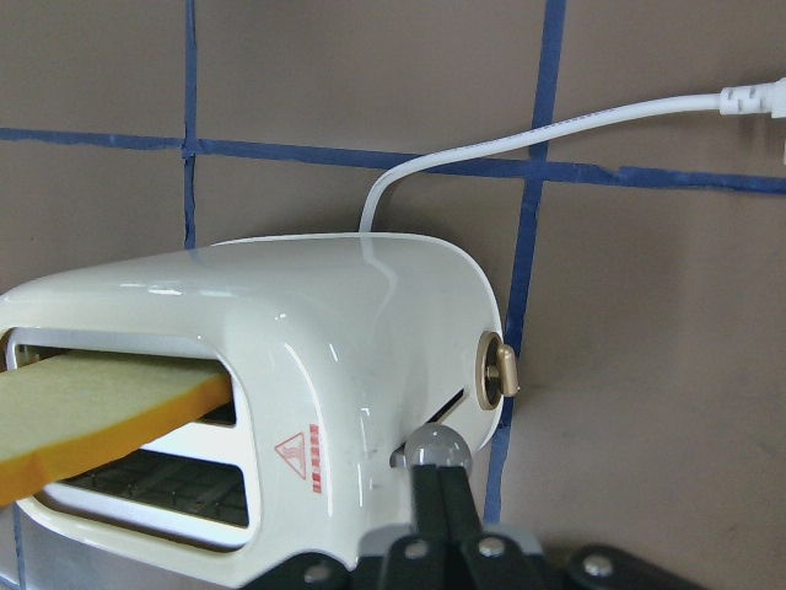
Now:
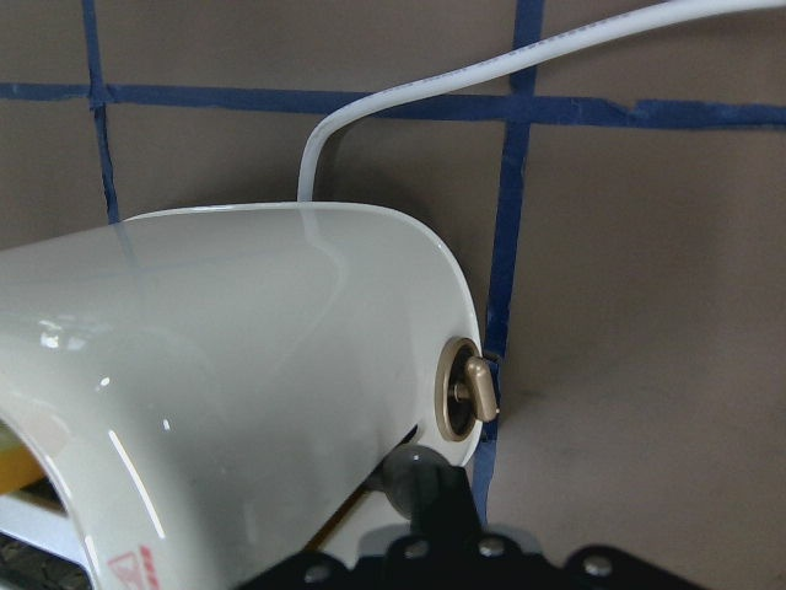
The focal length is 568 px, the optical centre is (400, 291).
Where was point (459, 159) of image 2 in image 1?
[489, 204]
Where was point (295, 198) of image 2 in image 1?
[357, 229]
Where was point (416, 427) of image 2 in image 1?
[462, 390]
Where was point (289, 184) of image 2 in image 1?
[352, 220]
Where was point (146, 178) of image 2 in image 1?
[225, 214]
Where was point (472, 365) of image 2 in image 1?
[501, 350]
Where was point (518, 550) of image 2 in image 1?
on the gripper
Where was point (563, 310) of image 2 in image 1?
[565, 319]
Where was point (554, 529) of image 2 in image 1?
[556, 500]
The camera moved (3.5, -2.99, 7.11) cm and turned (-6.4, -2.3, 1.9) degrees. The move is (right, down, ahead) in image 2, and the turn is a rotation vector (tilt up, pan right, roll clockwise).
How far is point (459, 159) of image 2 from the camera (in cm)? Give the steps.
Same point in image 1: (489, 204)
Lens distortion: small
Corrected for the turn = (489, 204) rotated by (6.4, 2.3, -1.9) degrees = (511, 133)
Parallax in x = 511 − 459 = 52 px
Pixels from centre = 511 − 400 = 111 px
Depth = (focal length × move right − pixels from centre × move ahead) ÷ parallax = (568 × 3.5 − 111 × 7.11) ÷ 52 = (1988 − 789.21) ÷ 52 = 1198.79 ÷ 52 = 23.1 cm
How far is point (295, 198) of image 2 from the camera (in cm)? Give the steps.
Same point in image 1: (357, 229)
Lens distortion: small
Corrected for the turn = (357, 229) rotated by (6.4, 2.3, -1.9) degrees = (376, 165)
Parallax in x = 376 − 295 = 81 px
Pixels from centre = 376 − 400 = -24 px
Depth = (focal length × move right − pixels from centre × move ahead) ÷ parallax = (568 × 3.5 − (-24) × 7.11) ÷ 81 = (1988 − (-170.64)) ÷ 81 = 2158.64 ÷ 81 = 26.6 cm
